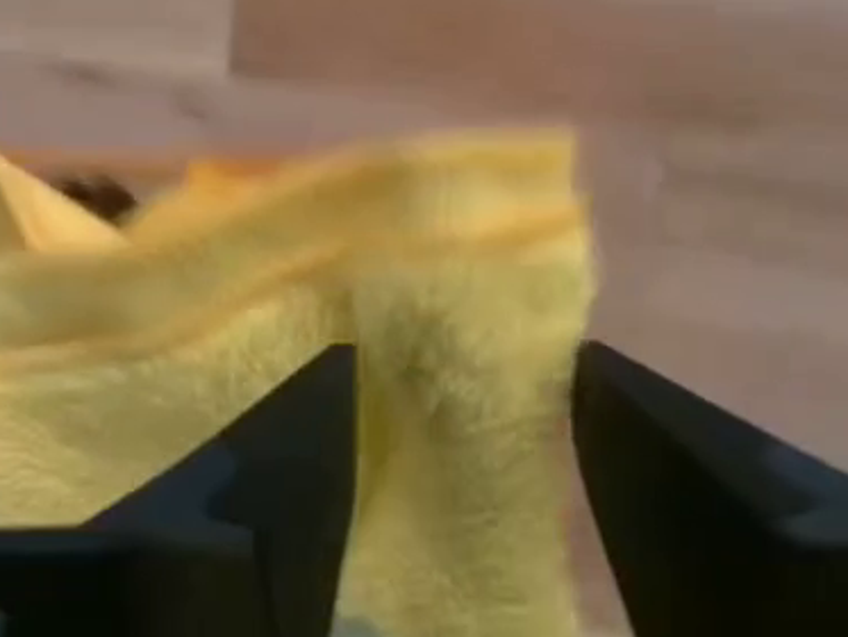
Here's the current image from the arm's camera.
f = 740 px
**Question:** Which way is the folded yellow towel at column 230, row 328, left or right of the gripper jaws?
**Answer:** Left

